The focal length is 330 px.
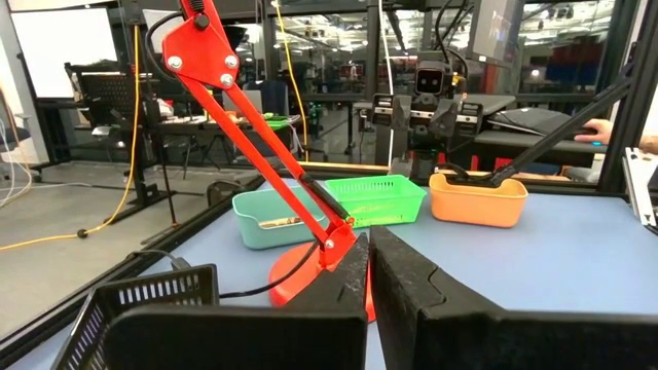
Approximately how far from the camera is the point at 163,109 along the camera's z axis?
2.195m

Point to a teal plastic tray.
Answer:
(260,217)

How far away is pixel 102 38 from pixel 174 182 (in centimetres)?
136.7

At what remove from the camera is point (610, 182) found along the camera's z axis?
646mm

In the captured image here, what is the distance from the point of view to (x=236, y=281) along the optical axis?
40.8 cm

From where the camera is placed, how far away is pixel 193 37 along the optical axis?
9.34 inches

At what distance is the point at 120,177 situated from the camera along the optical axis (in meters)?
3.298

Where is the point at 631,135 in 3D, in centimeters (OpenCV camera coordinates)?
(55.8, -9.8, 61.2)

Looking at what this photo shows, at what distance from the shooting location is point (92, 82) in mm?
1906

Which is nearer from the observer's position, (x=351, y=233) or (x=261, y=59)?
(x=351, y=233)

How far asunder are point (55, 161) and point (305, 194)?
4.054 meters

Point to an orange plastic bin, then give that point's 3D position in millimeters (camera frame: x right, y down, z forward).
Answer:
(478, 204), at (238, 26, 539)

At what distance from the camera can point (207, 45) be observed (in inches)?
9.56

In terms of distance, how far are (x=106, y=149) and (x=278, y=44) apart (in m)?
2.134

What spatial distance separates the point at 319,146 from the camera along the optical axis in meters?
3.445

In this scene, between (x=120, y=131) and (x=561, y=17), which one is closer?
(x=120, y=131)

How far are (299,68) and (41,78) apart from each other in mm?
2416

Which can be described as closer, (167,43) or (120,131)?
(167,43)

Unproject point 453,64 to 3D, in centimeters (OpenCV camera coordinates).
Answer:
(22.9, -23.3, 62.3)
